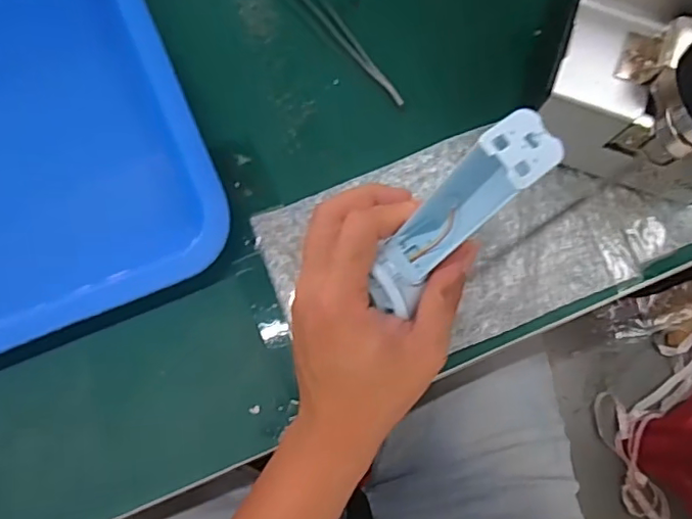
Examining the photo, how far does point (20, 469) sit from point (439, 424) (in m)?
0.332

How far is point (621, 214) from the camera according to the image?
0.378 metres

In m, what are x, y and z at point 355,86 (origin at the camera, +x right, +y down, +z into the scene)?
(0.007, -0.108, 0.389)

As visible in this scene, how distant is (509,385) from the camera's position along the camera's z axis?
1.709 ft

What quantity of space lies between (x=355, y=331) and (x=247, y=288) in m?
0.109

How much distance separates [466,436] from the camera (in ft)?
1.682

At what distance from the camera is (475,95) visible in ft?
1.291

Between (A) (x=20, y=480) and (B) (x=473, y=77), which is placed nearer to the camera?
(A) (x=20, y=480)

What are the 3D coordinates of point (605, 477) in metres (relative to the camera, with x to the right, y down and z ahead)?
(0.493, 0.414, 1.050)

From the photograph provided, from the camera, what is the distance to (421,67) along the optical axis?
39.9cm

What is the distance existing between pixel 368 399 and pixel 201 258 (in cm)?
12.7

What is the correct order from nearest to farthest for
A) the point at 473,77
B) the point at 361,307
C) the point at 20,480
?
the point at 361,307, the point at 20,480, the point at 473,77

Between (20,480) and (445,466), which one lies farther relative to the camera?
(445,466)

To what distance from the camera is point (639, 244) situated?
1.225 ft

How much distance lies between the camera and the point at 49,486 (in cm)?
34.3

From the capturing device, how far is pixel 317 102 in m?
0.388

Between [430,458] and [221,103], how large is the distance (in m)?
0.342

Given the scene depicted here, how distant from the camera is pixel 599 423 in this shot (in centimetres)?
106.6

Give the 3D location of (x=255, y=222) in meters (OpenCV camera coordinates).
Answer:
(-0.055, -0.021, 0.371)

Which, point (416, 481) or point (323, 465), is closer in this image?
point (323, 465)

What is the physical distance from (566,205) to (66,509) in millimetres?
359

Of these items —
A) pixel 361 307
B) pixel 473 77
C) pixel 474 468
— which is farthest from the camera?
pixel 474 468
